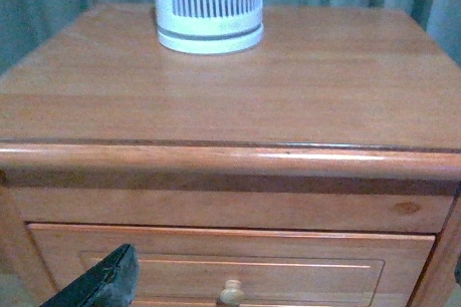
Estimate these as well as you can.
What's the spacing between the jaw tips and the round wooden knob?
=> From the end effector fingertips to the round wooden knob it is 30.9 cm.
